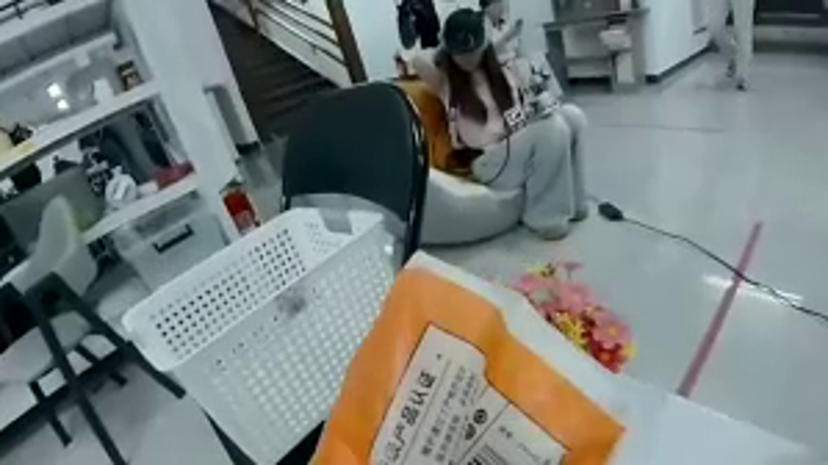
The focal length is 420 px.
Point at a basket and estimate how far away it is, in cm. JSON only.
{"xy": [261, 333], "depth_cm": 46.2}
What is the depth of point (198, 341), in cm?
63.3
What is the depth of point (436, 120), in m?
1.83
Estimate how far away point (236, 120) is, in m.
3.75
